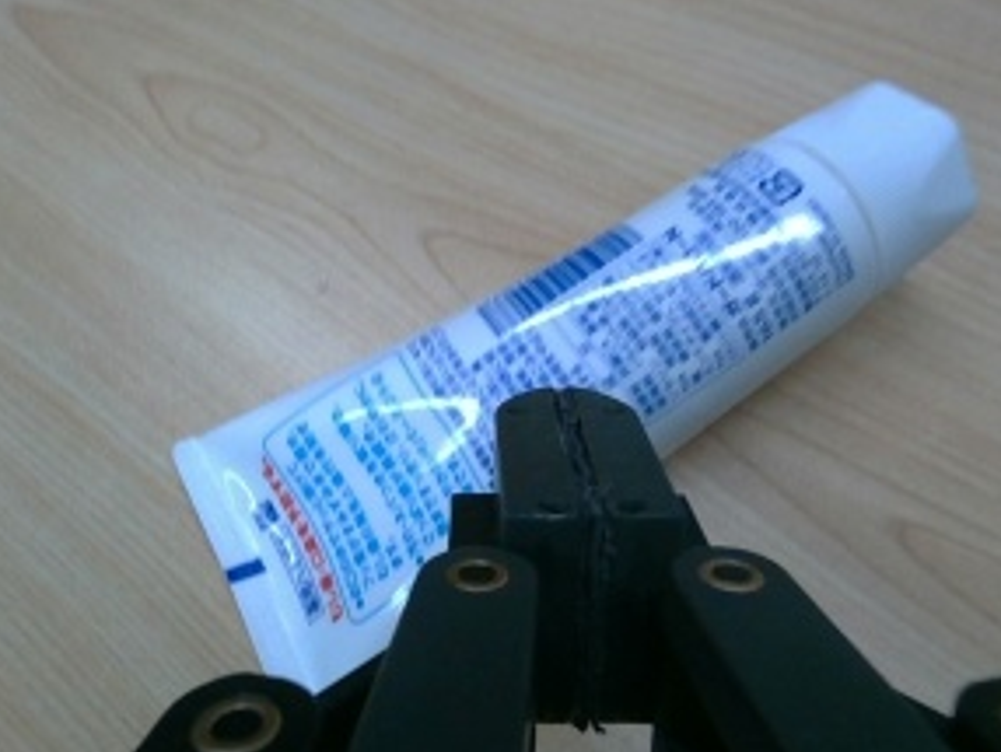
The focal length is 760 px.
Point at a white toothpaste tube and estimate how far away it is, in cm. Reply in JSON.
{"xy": [680, 306], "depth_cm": 13.3}
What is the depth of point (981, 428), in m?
0.152
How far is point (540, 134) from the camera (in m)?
0.193
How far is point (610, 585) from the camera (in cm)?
7.6
